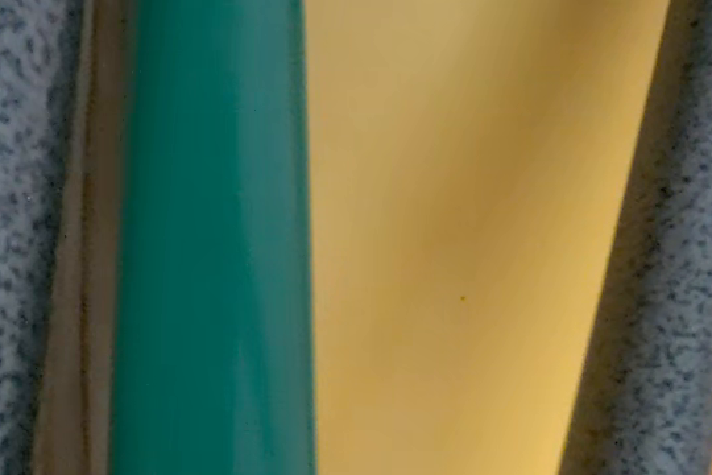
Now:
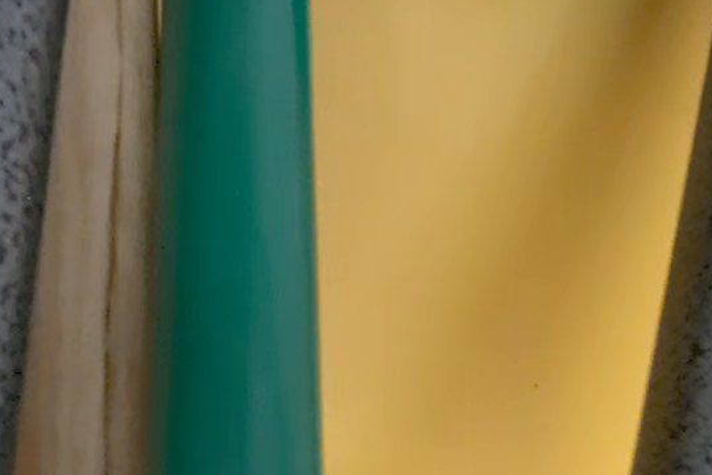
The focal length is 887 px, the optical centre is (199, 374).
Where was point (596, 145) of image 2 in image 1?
[538, 57]
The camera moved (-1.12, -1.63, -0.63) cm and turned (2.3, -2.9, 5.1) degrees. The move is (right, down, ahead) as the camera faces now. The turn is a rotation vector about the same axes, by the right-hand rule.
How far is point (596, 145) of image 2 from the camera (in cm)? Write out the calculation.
In image 1: (538, 57)
Lens distortion: small, but non-square pixels can throw off triangulation
Depth ≈ 20.2 cm
